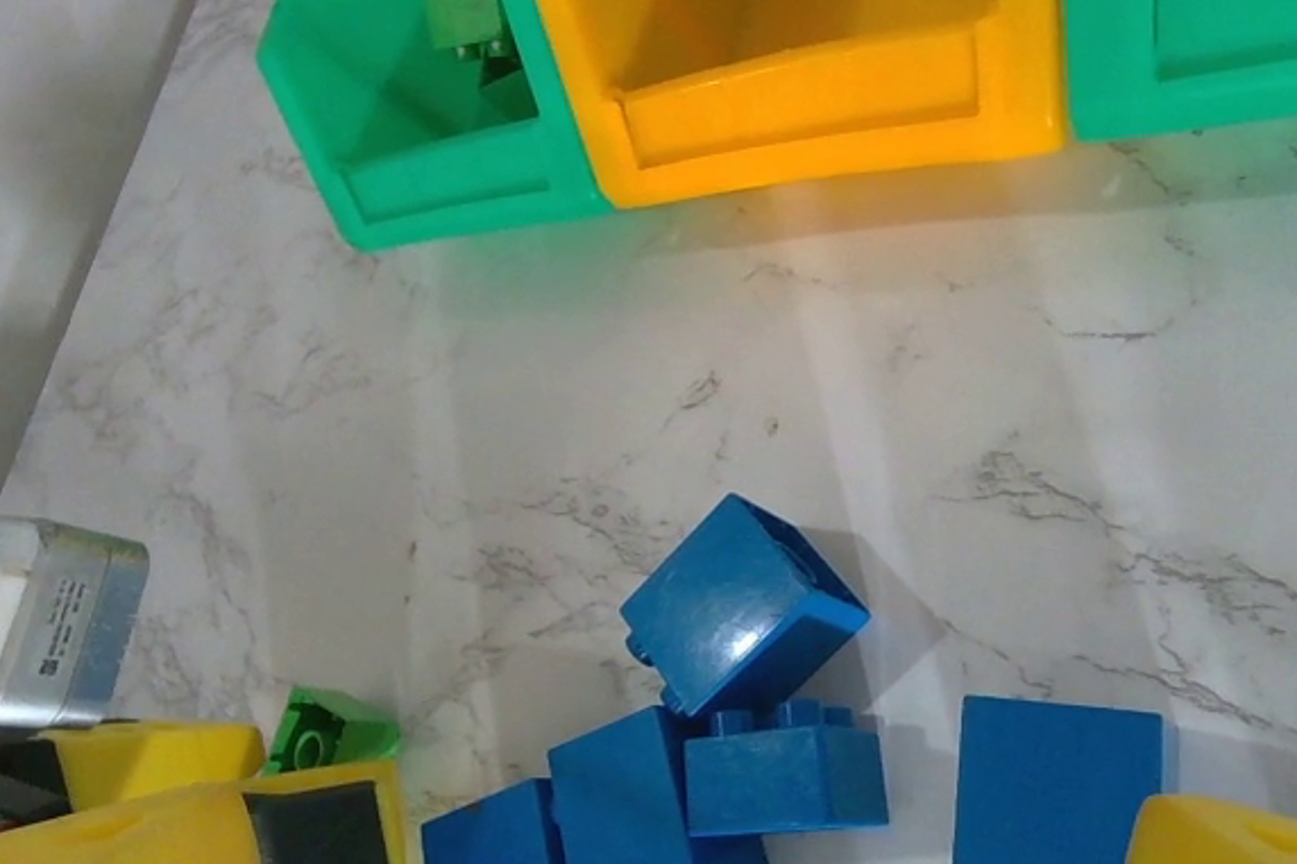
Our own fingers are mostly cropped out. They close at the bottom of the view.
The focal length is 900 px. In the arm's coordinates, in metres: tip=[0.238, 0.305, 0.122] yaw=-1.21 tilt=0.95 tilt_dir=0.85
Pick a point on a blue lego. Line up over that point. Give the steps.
Blue lego: at (744, 611)
Spot straight below the gripper: (937, 841)
Gap right in the picture ≈ -0.037 m
Gap up in the picture ≈ 0.045 m
Picture right, in the arm's axes = (cos(yaw), sin(yaw)) = (cos(-1.21), sin(-1.21)) = (0.353, -0.936)
Picture up, in the arm's axes = (-sin(yaw), cos(yaw)) = (0.936, 0.353)
Move = gap right × picture right + gap up × picture up = -0.037 × (0.353, -0.936) + 0.045 × (0.936, 0.353) = (0.029, 0.051) m
Target = tip + move = (0.238, 0.305) + (0.029, 0.051) = (0.267, 0.356) m
Length of the move = √(0.029² + 0.051²) = 0.059 m
Lined up before the move (within 0.02 m)? 0.059 ≥ 0.02, so no
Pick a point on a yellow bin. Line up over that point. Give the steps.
Yellow bin: at (715, 91)
Spot straight below the gripper: (937, 841)
Gap right in the picture ≈ -0.031 m
Gap up in the picture ≈ 0.167 m
Picture right, in the arm's axes = (cos(yaw), sin(yaw)) = (cos(-1.21), sin(-1.21)) = (0.353, -0.936)
Picture up, in the arm's axes = (-sin(yaw), cos(yaw)) = (0.936, 0.353)
Move = gap right × picture right + gap up × picture up = -0.031 × (0.353, -0.936) + 0.167 × (0.936, 0.353) = (0.145, 0.088) m
Target = tip + move = (0.238, 0.305) + (0.145, 0.088) = (0.383, 0.393) m
Length of the move = √(0.145² + 0.088²) = 0.170 m
Lined up before the move (within 0.02 m)? 0.170 ≥ 0.02, so no
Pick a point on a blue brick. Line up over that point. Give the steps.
Blue brick: at (806, 772)
Spot straight below the gripper: (937, 841)
Gap right in the picture ≈ -0.024 m
Gap up in the picture ≈ 0.012 m
Picture right, in the arm's axes = (cos(yaw), sin(yaw)) = (cos(-1.21), sin(-1.21)) = (0.353, -0.936)
Picture up, in the arm's axes = (-sin(yaw), cos(yaw)) = (0.936, 0.353)
Move = gap right × picture right + gap up × picture up = -0.024 × (0.353, -0.936) + 0.012 × (0.936, 0.353) = (0.003, 0.027) m
Target = tip + move = (0.238, 0.305) + (0.003, 0.027) = (0.241, 0.332) m
Length of the move = √(0.003² + 0.027²) = 0.027 m
Lined up before the move (within 0.02 m)? 0.027 ≥ 0.02, so no
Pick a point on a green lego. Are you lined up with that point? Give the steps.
Green lego: at (327, 726)
Spot straight below the gripper: (937, 841)
Gap right in the picture ≈ -0.187 m
Gap up in the picture ≈ 0.030 m
Picture right, in the arm's axes = (cos(yaw), sin(yaw)) = (cos(-1.21), sin(-1.21)) = (0.353, -0.936)
Picture up, in the arm's axes = (-sin(yaw), cos(yaw)) = (0.936, 0.353)
Move = gap right × picture right + gap up × picture up = -0.187 × (0.353, -0.936) + 0.030 × (0.936, 0.353) = (-0.038, 0.186) m
Target = tip + move = (0.238, 0.305) + (-0.038, 0.186) = (0.200, 0.491) m
Length of the move = √((-0.038)² + 0.186²) = 0.190 m
Lined up (within 0.02 m)? 0.190 ≥ 0.02, so no
